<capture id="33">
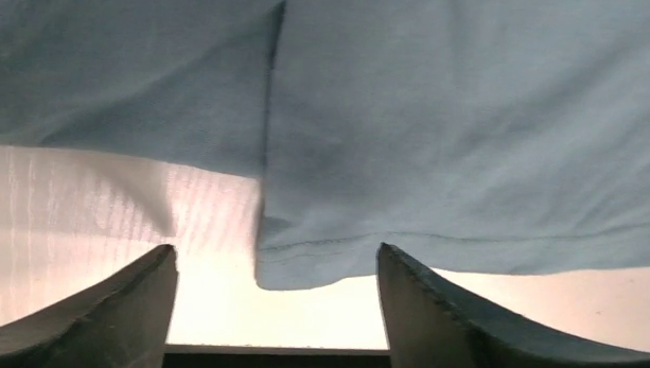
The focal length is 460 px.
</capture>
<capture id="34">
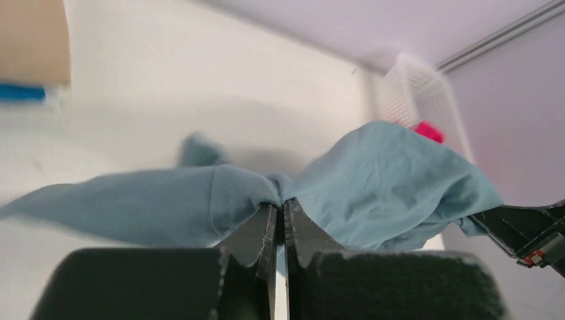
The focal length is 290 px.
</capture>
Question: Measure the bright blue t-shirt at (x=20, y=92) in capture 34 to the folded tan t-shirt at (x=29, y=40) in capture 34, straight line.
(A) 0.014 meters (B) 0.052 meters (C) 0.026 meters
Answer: B

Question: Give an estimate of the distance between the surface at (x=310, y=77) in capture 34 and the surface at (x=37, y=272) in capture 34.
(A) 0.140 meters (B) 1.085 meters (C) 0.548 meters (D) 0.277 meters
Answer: C

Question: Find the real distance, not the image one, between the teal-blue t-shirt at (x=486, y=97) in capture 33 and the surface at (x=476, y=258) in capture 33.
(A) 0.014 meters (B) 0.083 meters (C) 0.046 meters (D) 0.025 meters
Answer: B

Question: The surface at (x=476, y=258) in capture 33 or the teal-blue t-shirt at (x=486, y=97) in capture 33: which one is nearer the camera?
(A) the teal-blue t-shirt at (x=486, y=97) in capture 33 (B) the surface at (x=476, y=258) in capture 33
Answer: A

